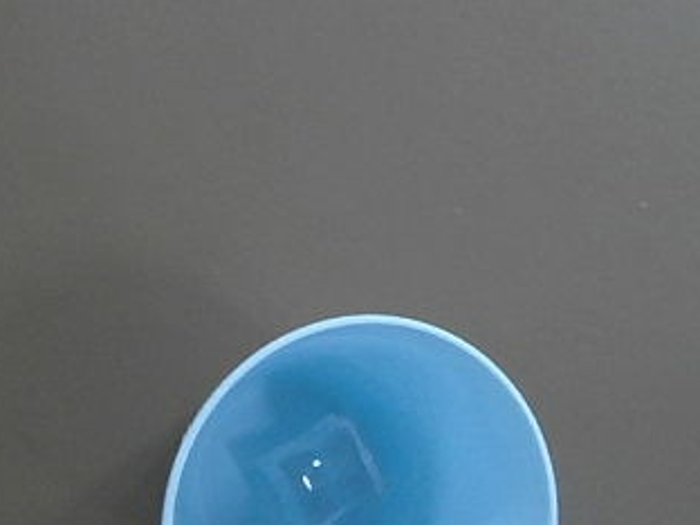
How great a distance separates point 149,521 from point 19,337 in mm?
56

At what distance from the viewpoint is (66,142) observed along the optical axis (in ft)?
0.900

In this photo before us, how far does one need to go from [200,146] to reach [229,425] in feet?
0.243

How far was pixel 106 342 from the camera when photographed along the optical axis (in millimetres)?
272

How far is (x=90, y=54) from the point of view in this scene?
0.912ft

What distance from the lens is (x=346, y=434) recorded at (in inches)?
10.88

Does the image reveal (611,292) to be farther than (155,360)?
Yes

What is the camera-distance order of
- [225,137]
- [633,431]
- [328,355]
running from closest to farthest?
[328,355], [225,137], [633,431]

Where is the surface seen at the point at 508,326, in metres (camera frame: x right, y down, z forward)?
(0.045, 0.018, 0.300)

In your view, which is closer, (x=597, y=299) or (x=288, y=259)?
(x=288, y=259)

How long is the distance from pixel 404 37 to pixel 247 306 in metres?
0.091

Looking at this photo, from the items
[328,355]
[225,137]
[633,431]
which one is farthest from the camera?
[633,431]

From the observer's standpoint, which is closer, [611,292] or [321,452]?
[321,452]

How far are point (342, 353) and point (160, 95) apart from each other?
8.8 centimetres

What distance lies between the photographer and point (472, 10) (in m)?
0.307

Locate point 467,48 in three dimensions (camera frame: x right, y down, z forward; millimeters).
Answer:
(35, -64, 306)

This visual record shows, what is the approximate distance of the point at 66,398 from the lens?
26.8cm

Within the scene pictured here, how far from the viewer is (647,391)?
308mm

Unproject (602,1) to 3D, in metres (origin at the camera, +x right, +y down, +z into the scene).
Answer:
(0.079, -0.082, 0.319)

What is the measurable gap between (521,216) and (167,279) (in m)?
0.103

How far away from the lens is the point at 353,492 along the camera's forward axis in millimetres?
275

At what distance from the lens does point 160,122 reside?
28.1 cm

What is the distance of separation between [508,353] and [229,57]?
114 mm
